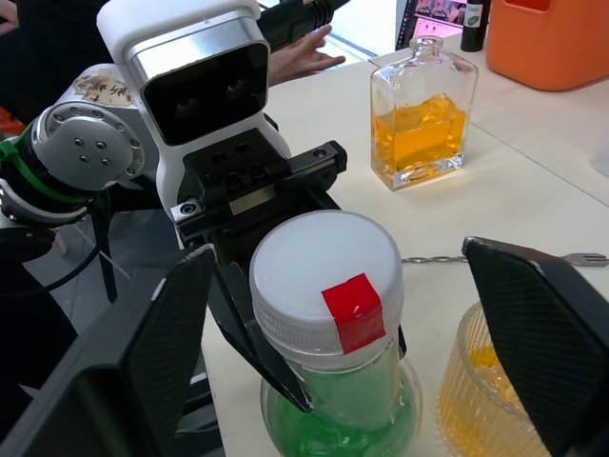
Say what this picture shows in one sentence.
A robot arm's gripper is holding a bottle of green liquid with a white lid beside a pale table that has a glass bottle and a tumbler of orange liquid on it.
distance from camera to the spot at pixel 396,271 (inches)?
3.3 in
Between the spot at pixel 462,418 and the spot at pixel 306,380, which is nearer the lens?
The spot at pixel 306,380
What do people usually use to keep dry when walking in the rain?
An umbrella or raincoat.
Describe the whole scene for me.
A robot arm with a white and black camera housing grips a clear bottle of green liquid, which has a white lid with a red mark on it. On the pale table are a glass bottle of orange liquid, a ribbed glass holding something orange, a twisted metal utensil and an orange container. A person's hand is visible in the background, and the dark fingers of another gripper reach in from the sides.
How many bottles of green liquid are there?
Just one.
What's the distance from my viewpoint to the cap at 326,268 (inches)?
3.4 in
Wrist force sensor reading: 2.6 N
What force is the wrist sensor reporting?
The wrist sensor is reporting 2.6 N.
